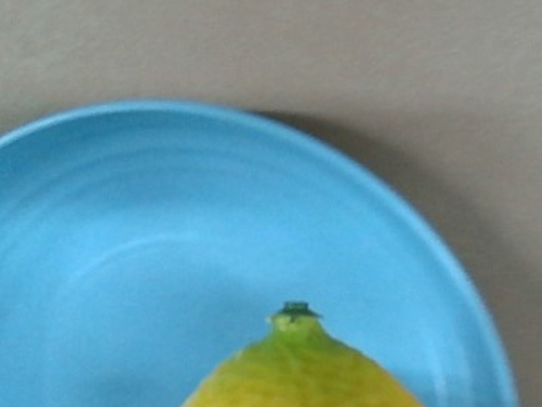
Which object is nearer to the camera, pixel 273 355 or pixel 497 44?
pixel 273 355

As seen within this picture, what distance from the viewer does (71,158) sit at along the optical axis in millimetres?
211

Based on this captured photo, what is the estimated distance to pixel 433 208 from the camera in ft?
0.670

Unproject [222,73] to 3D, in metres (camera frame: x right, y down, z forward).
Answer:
(-0.013, -0.038, 0.215)

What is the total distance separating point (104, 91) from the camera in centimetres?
22.6

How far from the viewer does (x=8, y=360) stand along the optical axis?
23.4 cm

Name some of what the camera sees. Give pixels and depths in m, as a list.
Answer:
- blue plate [24, 318]: 0.231 m

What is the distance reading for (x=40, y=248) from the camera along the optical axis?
22.4 centimetres

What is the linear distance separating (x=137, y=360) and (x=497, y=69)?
14.0cm

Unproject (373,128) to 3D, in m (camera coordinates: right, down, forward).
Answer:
(0.030, -0.022, 0.206)

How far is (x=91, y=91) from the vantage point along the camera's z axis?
22.7 centimetres

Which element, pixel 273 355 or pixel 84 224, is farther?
pixel 84 224

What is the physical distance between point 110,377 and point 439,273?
0.111 meters

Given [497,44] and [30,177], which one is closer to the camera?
[497,44]

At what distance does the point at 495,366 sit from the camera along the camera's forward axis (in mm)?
178

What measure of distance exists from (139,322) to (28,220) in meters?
0.044

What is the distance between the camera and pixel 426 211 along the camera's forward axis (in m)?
0.205

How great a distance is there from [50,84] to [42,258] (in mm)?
54
